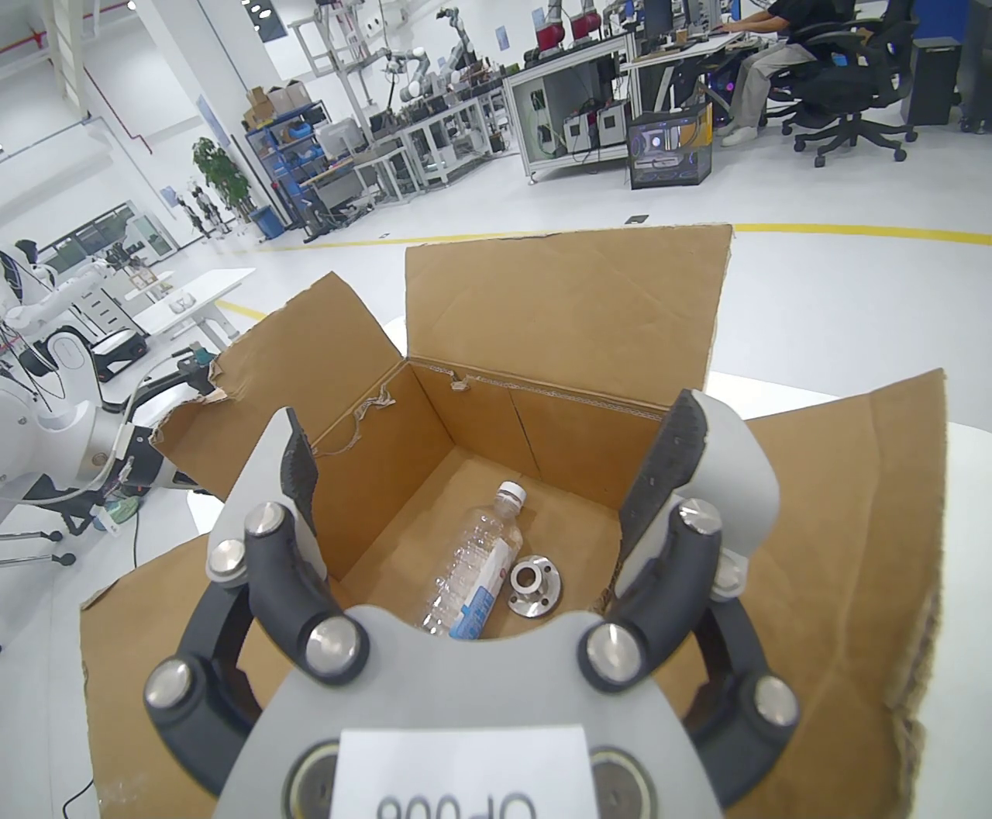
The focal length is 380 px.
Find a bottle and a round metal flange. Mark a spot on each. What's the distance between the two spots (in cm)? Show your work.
Bottle: at (487, 544), depth ≈ 34.8 cm
Round metal flange: at (535, 581), depth ≈ 32.9 cm
Gap across the image ≈ 5.1 cm
Depth gap = 34.8 - 32.9 = 1.9 cm
Straight-line distance = sqrt(gap across the image^2 + depth gap^2) = sqrt(5.1^2 + 1.9^2) = 5.4 cm
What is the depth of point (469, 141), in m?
4.844
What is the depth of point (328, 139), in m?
4.975
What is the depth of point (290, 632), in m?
0.062
